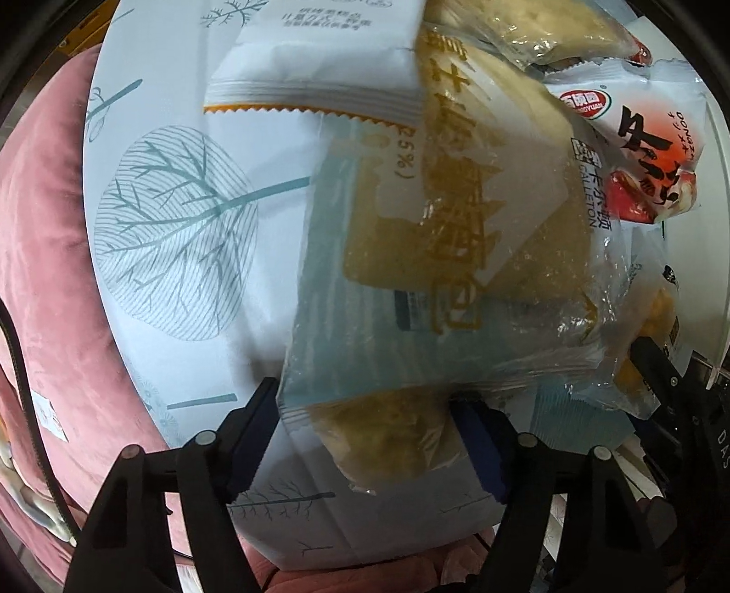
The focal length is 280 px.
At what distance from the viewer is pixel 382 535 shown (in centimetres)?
14.6

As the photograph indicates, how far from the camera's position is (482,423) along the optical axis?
0.075 m

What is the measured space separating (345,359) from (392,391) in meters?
0.019

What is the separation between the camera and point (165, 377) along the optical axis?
0.335 feet

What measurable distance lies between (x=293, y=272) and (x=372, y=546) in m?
0.201

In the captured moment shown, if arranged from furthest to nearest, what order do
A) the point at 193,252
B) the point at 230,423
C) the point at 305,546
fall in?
the point at 305,546
the point at 193,252
the point at 230,423

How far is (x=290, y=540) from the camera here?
137 millimetres

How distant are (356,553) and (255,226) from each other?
9.02 inches

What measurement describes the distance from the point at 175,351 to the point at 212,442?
0.185ft

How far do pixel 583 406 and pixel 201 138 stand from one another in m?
0.255

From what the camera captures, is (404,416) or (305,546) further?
(305,546)

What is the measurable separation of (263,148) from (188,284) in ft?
0.196

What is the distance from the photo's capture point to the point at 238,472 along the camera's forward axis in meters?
0.062

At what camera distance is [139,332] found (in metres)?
0.096

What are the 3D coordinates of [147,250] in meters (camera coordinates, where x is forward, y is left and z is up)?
(0.090, 0.090, 0.020)

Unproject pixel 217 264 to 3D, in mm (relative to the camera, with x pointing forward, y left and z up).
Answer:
(97, 55, 13)

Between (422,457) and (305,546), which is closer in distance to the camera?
(422,457)

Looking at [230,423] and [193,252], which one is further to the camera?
[193,252]

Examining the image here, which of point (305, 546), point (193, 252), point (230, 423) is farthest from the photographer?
point (305, 546)

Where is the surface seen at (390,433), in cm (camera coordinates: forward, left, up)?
(8.9, -0.9, -4.7)

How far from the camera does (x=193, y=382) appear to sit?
105 mm

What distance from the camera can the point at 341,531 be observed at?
0.458 ft

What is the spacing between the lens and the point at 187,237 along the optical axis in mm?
92
